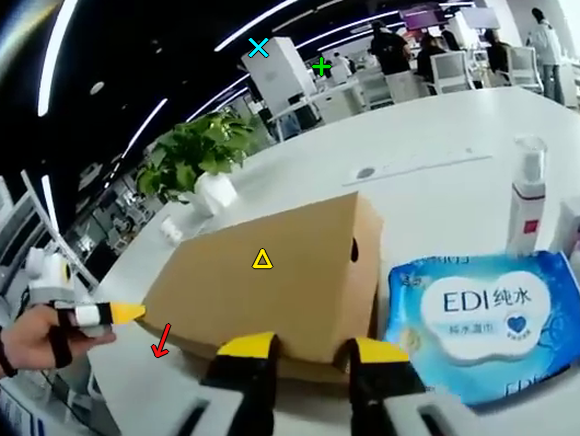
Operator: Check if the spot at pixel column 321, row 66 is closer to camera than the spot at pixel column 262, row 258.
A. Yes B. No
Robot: B.
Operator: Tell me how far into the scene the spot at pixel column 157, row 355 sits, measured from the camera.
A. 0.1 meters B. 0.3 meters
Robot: B.
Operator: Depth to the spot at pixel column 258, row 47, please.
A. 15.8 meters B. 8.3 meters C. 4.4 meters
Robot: C.
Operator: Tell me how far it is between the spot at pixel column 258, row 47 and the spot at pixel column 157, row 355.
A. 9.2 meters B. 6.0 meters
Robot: B.
